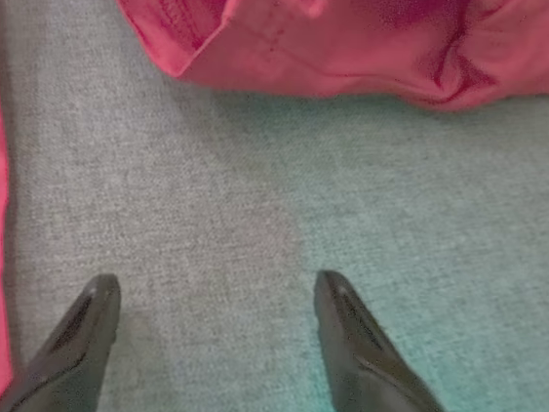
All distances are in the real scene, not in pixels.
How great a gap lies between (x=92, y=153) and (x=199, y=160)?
0.028 m

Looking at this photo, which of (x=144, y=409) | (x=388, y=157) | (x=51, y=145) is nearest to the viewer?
(x=144, y=409)

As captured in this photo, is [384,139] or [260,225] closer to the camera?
[260,225]

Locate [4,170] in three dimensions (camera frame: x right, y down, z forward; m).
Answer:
(-0.064, -0.009, 0.108)

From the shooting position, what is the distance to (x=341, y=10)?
0.395ft

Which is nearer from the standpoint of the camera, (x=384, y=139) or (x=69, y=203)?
(x=69, y=203)

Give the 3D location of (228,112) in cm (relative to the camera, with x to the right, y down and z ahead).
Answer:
(-1.3, -2.6, 13.5)

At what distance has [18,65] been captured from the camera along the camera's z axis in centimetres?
12.9

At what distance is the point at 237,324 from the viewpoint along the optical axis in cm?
10.5

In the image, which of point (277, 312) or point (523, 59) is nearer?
point (277, 312)

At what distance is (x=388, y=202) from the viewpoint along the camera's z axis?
0.427 feet

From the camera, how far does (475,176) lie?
141mm

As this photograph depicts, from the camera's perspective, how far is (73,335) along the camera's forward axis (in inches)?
3.26

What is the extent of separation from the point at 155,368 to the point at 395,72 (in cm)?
9.6

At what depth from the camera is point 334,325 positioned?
9.2cm

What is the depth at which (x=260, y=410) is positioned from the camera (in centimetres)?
9.7

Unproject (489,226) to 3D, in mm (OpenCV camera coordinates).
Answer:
(55, 6, 132)

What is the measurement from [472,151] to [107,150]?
3.98 inches

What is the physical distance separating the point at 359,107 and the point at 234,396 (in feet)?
0.293

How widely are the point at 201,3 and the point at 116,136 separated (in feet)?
0.126

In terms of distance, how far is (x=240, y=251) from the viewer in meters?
0.114

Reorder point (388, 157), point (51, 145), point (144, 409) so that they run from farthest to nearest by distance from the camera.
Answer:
point (388, 157)
point (51, 145)
point (144, 409)

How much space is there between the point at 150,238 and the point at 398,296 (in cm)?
6.0
